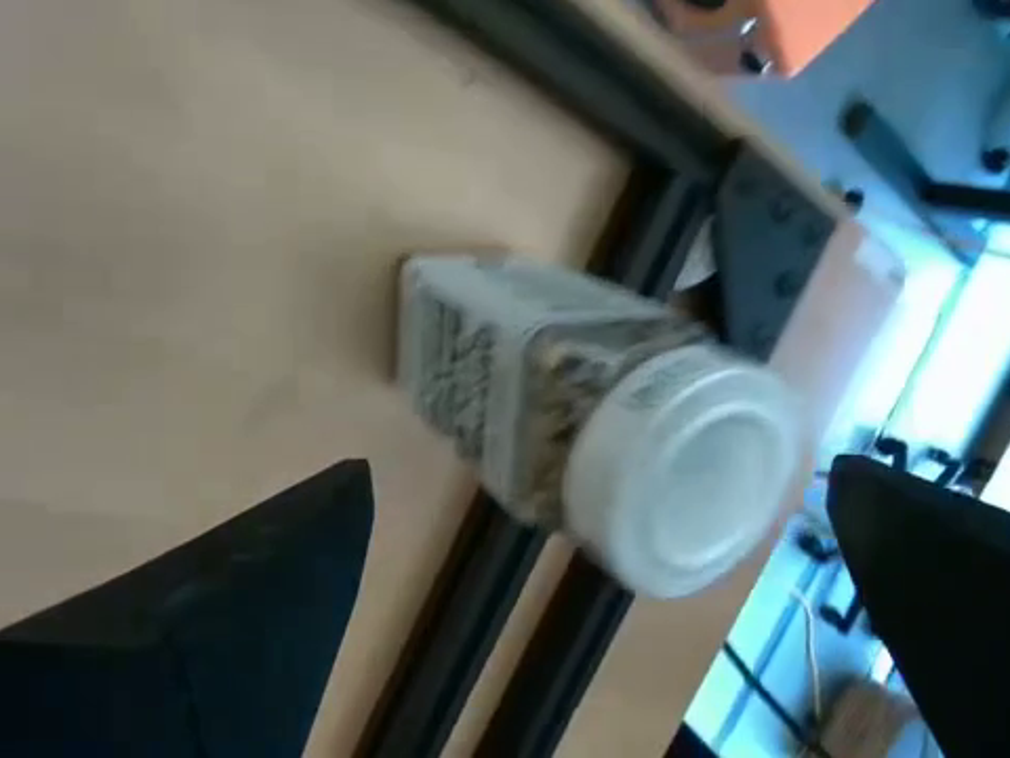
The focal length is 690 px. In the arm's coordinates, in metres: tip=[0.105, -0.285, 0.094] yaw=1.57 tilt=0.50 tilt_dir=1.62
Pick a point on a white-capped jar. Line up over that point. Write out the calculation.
White-capped jar: pixel (625, 430)
Where the gripper would land: (520, 436)
Error right in the image ≈ 0.010 m
Error up in the image ≈ 0.007 m
Image right, in the arm's axes = (cos(yaw), sin(yaw)) = (cos(1.57), sin(1.57)) = (0.001, 1.000)
Image up, in the arm's axes = (-sin(yaw), cos(yaw)) = (-1.000, 0.001)
Move = error right * image right + error up * image up = 0.010 * (0.001, 1.000) + 0.007 * (-1.000, 0.001) = (-0.007, 0.010) m
Target = tip + move = (0.105, -0.285) + (-0.007, 0.010) = (0.098, -0.275) m
Distance to move = sqrt((-0.007)^2 + 0.010^2) = 0.012 m
Lined up already (within 0.02 m)? 0.012 < 0.02, so yes
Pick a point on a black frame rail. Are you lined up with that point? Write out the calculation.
Black frame rail: pixel (699, 180)
Where the gripper would land: (520, 436)
Error right in the image ≈ 0.097 m
Error up in the image ≈ 0.042 m
Image right, in the arm's axes = (cos(yaw), sin(yaw)) = (cos(1.57), sin(1.57)) = (0.001, 1.000)
Image up, in the arm's axes = (-sin(yaw), cos(yaw)) = (-1.000, 0.001)
Move = error right * image right + error up * image up = 0.097 * (0.001, 1.000) + 0.042 * (-1.000, 0.001) = (-0.042, 0.097) m
Target = tip + move = (0.105, -0.285) + (-0.042, 0.097) = (0.063, -0.188) m
Distance to move = sqrt((-0.042)^2 + 0.097^2) = 0.106 m
Lined up (within 0.02 m)? 0.106 >= 0.02, so no
